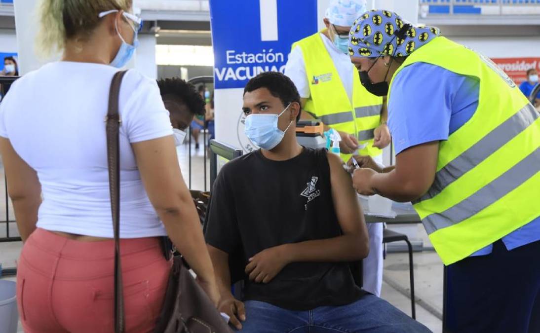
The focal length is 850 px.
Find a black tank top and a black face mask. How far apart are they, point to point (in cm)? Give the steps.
Black tank top: pixel (282, 222), depth ≈ 266.8 cm
Black face mask: pixel (374, 86), depth ≈ 244.0 cm
Gap in the image plane ≈ 48.1 cm
Depth gap = 266.8 - 244.0 = 22.8 cm
Distance = sqrt(gap in the image plane^2 + depth gap^2) = sqrt(48.1^2 + 22.8^2) = 53.2 cm
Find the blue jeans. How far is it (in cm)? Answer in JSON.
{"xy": [331, 318], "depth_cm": 252.4}
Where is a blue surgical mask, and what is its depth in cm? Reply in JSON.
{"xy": [265, 129], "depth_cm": 277.1}
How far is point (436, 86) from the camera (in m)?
2.135
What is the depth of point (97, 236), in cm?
194.1
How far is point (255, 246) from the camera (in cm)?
266.8
